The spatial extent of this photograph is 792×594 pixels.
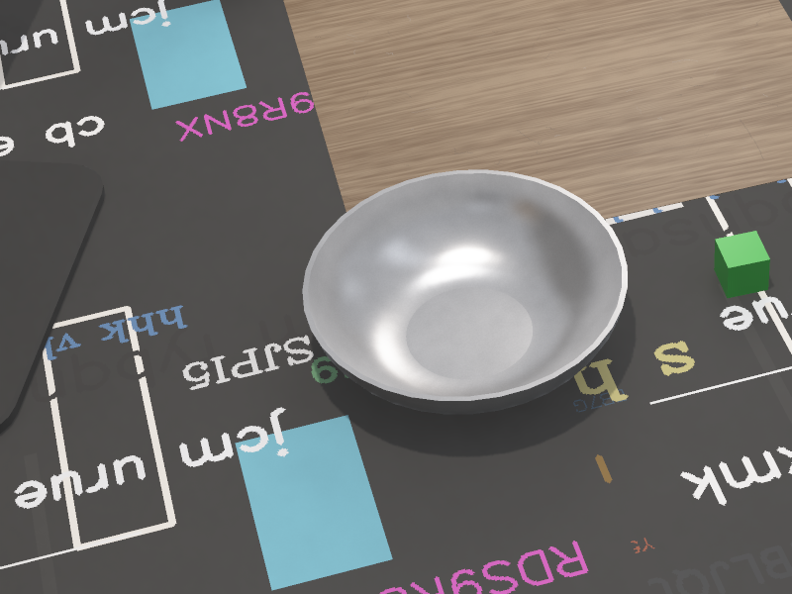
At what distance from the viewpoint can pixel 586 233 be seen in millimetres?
1059

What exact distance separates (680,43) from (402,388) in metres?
0.336

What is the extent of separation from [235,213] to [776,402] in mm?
343

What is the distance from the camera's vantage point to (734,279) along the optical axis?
1.051 meters

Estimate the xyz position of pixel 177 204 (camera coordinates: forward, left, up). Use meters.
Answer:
(1.157, 0.131, 0.056)

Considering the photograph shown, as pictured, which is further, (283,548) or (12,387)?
(12,387)

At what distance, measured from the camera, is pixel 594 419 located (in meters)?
1.008

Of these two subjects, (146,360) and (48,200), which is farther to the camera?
(48,200)

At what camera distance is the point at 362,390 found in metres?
1.038

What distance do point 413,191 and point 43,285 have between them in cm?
21.9

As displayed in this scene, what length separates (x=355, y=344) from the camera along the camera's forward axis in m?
1.043

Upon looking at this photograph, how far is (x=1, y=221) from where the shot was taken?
1146 millimetres

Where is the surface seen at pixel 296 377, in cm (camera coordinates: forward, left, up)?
(104.9, 5.4, -4.4)

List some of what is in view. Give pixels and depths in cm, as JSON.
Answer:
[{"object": "bowl", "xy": [465, 290], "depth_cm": 107.7}]

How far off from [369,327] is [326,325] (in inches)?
1.26

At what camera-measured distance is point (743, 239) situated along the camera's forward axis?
1058 mm

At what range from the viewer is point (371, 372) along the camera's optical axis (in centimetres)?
102.7

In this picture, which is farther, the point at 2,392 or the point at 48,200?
the point at 48,200
